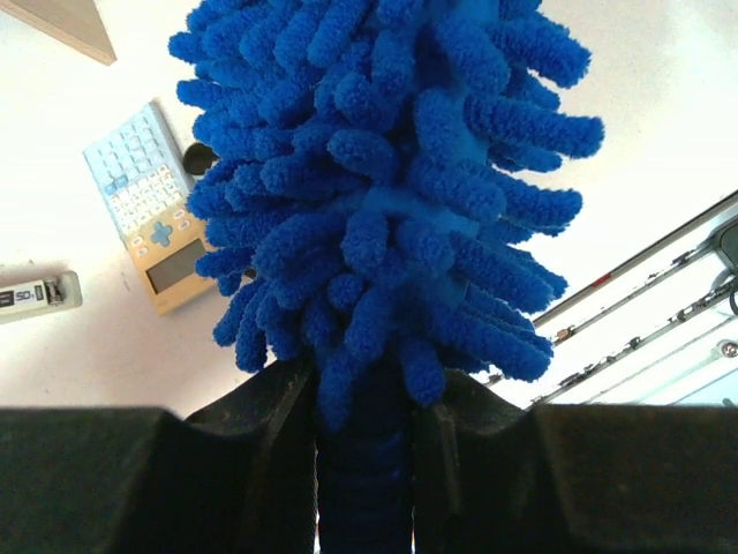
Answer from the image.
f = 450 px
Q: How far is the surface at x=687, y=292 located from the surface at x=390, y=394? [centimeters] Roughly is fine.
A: 28 cm
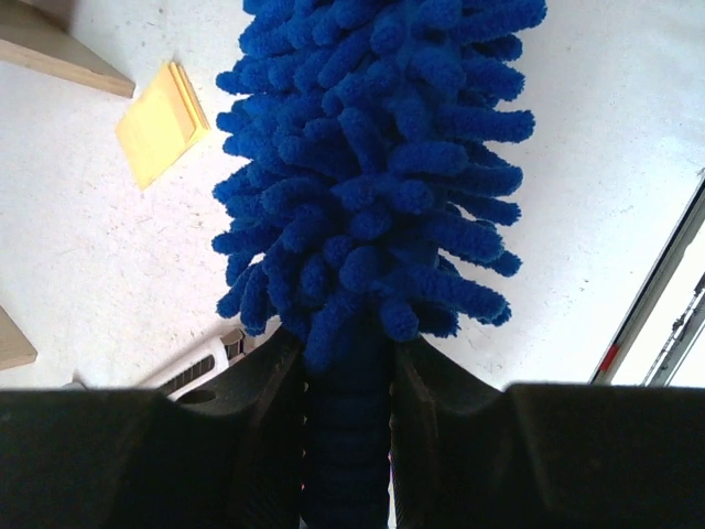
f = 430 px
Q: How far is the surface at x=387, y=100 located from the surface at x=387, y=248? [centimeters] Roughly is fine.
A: 4 cm
